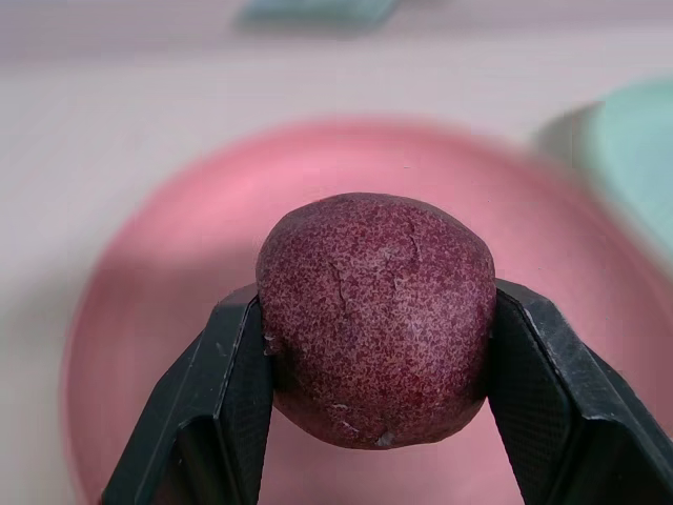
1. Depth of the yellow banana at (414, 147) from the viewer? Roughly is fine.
Yellow banana not found
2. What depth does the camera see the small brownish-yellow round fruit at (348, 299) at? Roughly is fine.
Small brownish-yellow round fruit not visible
3. Locate a maroon round fruit and estimate the distance from the camera (centimeters).
(375, 317), 8 centimeters
